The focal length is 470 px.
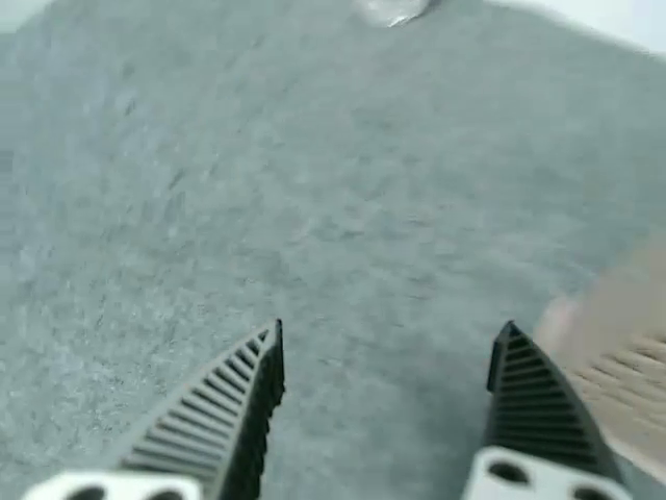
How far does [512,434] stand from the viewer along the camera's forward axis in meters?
0.083

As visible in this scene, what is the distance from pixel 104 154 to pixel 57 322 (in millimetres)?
139

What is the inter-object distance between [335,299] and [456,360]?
0.077 metres

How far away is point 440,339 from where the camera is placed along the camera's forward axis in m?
0.274

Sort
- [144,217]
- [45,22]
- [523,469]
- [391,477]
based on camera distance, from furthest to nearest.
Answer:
[45,22], [144,217], [391,477], [523,469]

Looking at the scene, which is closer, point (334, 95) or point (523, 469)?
point (523, 469)

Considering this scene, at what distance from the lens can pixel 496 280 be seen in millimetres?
288

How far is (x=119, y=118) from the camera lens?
0.395 m

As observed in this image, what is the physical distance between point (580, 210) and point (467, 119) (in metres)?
0.099

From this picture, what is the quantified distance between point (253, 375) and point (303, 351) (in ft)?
0.587

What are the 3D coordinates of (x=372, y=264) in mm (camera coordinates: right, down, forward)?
(30, 11, 296)

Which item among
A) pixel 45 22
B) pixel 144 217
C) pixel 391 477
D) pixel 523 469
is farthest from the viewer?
pixel 45 22

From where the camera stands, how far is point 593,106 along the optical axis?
0.350 meters

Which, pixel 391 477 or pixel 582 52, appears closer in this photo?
pixel 391 477

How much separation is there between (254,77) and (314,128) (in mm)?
73

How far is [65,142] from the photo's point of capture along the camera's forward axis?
0.386m

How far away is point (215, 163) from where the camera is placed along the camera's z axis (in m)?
0.355

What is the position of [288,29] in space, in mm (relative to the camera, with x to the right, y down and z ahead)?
(-29, -176, 388)

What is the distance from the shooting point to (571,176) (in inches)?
12.62

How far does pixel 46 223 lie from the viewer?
13.67 inches

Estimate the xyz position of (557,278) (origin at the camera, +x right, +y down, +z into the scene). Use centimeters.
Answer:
(14.1, 2.0, 28.8)

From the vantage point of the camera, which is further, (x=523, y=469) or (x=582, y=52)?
(x=582, y=52)

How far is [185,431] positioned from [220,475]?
0.041 ft
